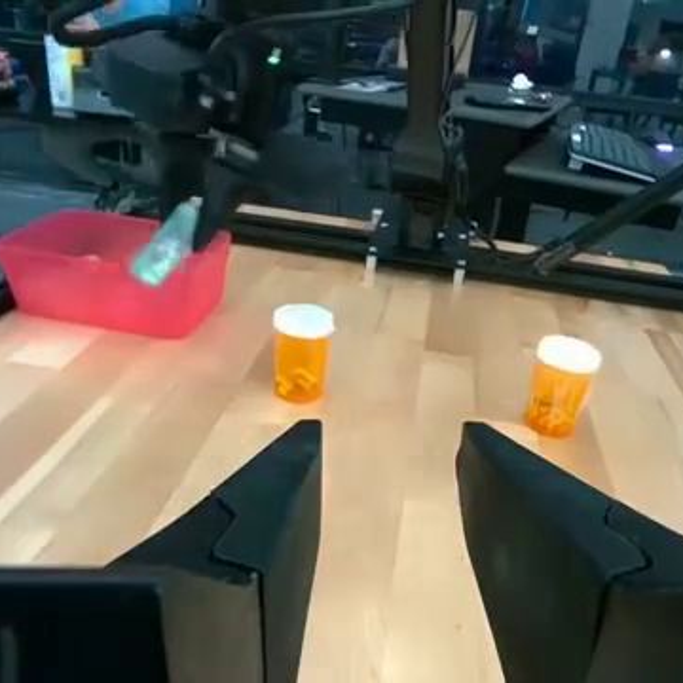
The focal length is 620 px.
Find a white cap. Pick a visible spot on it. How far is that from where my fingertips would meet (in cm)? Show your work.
Where the fingertips would meet: at (394, 454), depth ≈ 11.0 cm
White cap: at (304, 321), depth ≈ 46.4 cm
Ahead = object depth - fingertip depth = 46.4 - 11.0 = 35.4 cm
Right of the fingertips ≈ -3.5 cm
Down from the fingertips ≈ -3.9 cm
Straight-line distance = √(ahead² + right² + down²) = √(35.4² + (-3.5)² + (-3.9)²) = 35.8 cm
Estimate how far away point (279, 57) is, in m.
0.37
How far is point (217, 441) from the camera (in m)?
0.43
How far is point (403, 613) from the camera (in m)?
0.32
